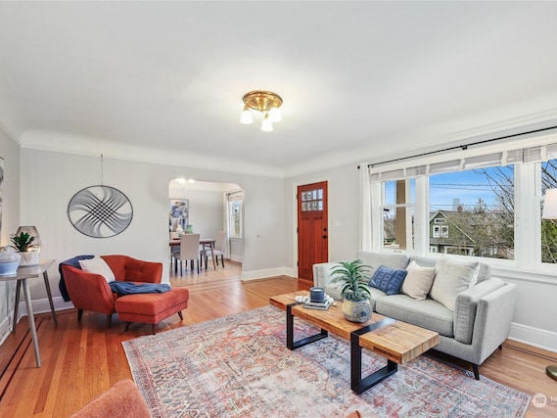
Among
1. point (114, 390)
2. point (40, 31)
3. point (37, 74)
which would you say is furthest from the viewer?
point (37, 74)

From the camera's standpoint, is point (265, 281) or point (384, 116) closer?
point (384, 116)

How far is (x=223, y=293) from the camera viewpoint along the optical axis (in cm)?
460

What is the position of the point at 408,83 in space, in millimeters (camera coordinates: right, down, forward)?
(1123, -1076, 2288)

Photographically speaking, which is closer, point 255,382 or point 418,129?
point 255,382

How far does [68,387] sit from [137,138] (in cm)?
299

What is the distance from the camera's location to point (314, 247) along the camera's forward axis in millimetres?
5318

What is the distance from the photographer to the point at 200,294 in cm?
456

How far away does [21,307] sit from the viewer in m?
3.62

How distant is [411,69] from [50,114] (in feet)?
12.1

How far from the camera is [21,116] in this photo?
125 inches

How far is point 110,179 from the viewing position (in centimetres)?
424

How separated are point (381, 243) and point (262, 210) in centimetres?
260

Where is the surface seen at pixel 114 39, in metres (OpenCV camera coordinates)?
(-1.06, -1.10, 1.83)

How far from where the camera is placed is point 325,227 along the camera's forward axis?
508 centimetres

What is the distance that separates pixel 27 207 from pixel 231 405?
12.4 ft

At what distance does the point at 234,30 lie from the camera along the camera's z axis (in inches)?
67.1

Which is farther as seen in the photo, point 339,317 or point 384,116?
point 384,116

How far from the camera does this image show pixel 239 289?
486 centimetres

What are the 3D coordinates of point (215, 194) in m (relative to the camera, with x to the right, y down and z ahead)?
(-1.95, -0.46, 8.70)

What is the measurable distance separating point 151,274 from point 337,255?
2945mm

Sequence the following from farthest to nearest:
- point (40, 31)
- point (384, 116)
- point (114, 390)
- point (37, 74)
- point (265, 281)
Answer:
point (265, 281) > point (384, 116) > point (37, 74) > point (40, 31) > point (114, 390)

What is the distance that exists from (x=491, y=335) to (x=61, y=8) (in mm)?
3662
